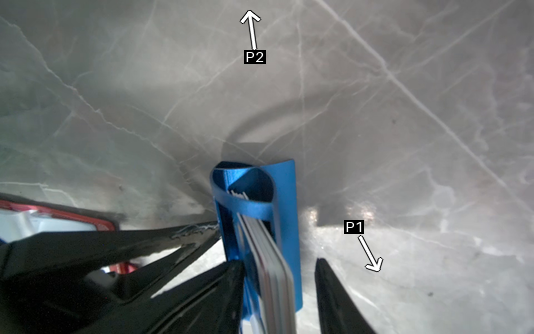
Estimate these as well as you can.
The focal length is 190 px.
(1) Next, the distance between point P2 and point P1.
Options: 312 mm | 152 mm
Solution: 152 mm
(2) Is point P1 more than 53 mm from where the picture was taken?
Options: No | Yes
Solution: Yes
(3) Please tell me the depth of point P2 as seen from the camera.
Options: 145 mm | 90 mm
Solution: 90 mm
